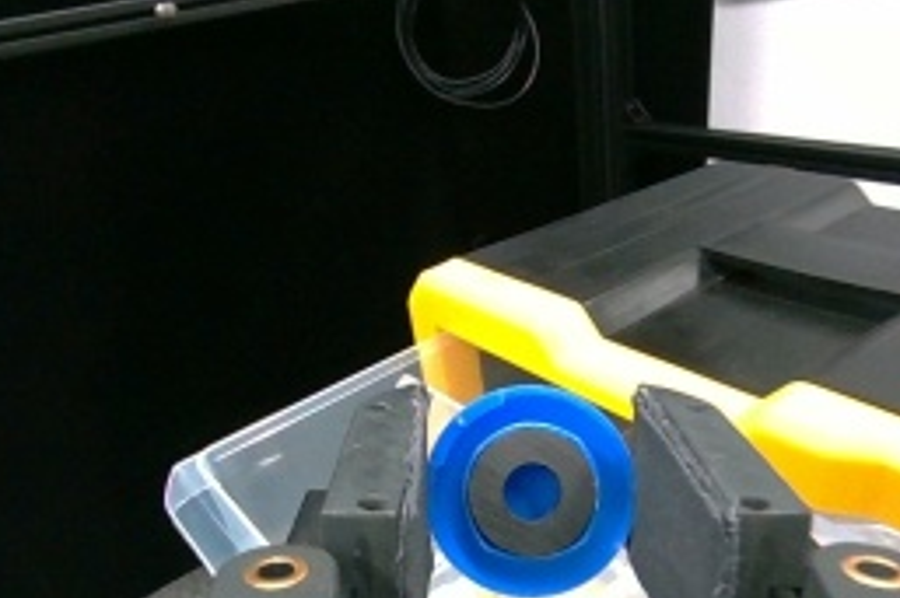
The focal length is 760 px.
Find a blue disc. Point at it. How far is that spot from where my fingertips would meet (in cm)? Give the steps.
Where the fingertips would meet: pixel (528, 446), depth ~ 11.2 cm
Blue disc: pixel (509, 410), depth ~ 9.9 cm
Forward = object depth - fingertip depth = 9.9 - 11.2 = -1.3 cm
Right of the fingertips ~ -0.3 cm
Down from the fingertips ~ -0.5 cm
Distance = sqrt(forward**2 + right**2 + down**2) = sqrt((-1.3)**2 + (-0.3)**2 + (-0.5)**2) = 1.4 cm
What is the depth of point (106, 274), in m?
1.12
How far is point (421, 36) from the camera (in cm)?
127.3
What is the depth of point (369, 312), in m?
1.40
